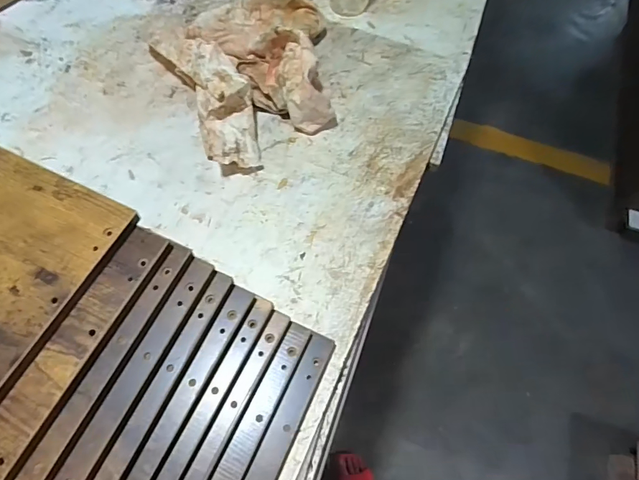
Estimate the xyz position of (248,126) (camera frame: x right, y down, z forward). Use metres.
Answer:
(-0.088, -0.138, 0.516)

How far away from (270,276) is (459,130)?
1.674 metres

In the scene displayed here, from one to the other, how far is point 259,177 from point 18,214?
253 millimetres

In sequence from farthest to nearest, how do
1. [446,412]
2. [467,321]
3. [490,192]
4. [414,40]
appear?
[490,192] → [467,321] → [446,412] → [414,40]

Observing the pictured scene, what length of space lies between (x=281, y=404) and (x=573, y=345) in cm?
136.1

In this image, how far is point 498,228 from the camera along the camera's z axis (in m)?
1.635

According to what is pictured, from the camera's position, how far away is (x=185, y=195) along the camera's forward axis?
496mm

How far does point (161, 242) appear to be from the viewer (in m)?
0.349

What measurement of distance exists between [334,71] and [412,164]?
0.619 ft

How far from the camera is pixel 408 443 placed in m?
1.205

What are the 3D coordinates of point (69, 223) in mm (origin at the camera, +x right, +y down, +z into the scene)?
(-204, -13, 337)

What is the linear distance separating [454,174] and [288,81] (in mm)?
1497

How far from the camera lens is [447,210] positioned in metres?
1.858

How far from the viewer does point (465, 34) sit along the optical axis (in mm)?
674

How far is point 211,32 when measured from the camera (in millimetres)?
585

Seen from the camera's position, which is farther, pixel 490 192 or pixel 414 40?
pixel 490 192

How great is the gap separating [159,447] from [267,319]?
0.133 metres

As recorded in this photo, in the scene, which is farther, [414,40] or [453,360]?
[453,360]

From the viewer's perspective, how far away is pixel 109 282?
32.9cm

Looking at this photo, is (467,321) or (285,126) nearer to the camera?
(285,126)

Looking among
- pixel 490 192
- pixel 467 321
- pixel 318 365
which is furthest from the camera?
pixel 490 192

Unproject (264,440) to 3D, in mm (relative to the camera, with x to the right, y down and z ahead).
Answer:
(-49, 177, 371)

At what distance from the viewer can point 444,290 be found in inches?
55.69
